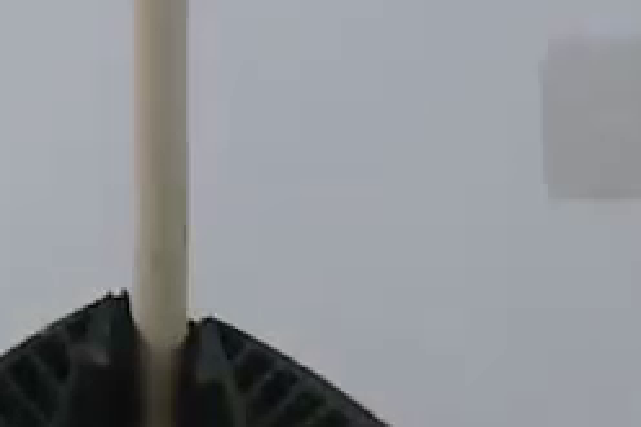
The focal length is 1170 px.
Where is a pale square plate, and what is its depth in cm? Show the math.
Location: (631, 117)
Opposite edges: (626, 33), (630, 199)
Apparent span = √((630 - 626)² + (199 - 33)²) = 166 px
Physical span ≈ 5.3 cm
Depth = focal length × physical span / apparent span = 1170 × 5.3 / 166 = 37.4 cm
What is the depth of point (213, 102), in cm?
42.3
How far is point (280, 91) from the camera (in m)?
0.416
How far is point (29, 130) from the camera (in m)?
0.446
